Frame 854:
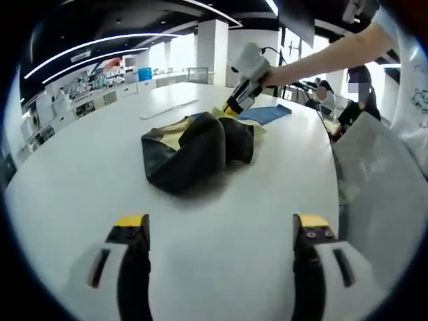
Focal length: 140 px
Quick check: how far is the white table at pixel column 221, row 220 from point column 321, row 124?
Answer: 23.9 inches.
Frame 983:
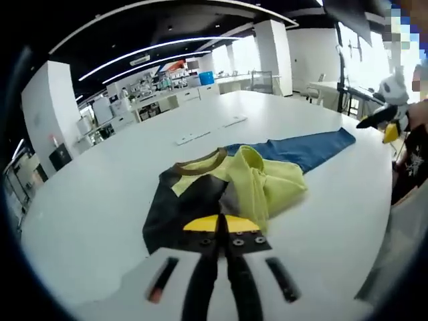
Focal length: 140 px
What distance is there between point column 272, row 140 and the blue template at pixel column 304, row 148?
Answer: 3.7 inches.
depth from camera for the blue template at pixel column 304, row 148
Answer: 12.6 inches.
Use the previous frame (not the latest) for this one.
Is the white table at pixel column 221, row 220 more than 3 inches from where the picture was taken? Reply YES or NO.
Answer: YES.
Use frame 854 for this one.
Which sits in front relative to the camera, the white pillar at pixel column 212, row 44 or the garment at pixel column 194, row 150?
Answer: The garment.
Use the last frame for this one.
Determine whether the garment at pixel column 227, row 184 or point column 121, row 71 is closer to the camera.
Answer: The garment at pixel column 227, row 184.
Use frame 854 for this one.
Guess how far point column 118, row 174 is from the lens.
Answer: 8.6 inches.
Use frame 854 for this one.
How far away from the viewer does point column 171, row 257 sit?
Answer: 4.8 inches.
